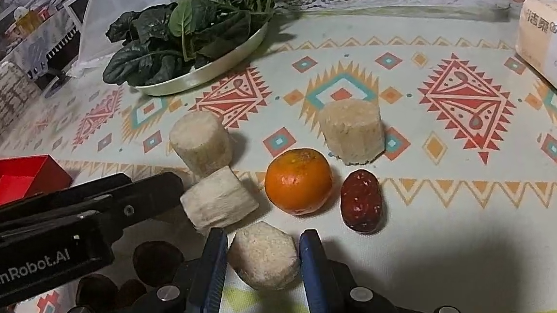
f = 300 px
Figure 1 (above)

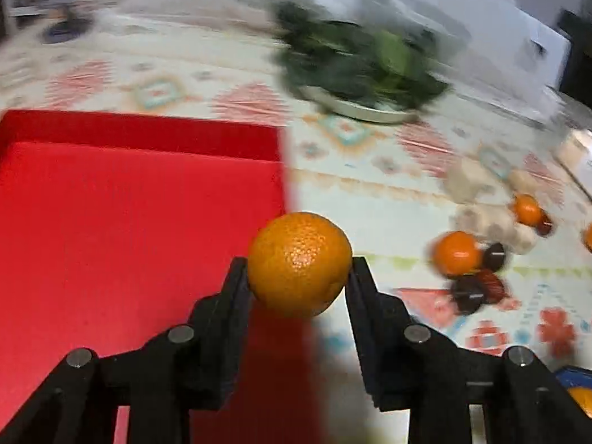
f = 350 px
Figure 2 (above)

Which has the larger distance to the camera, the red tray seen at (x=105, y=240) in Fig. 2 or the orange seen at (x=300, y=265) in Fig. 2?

the red tray

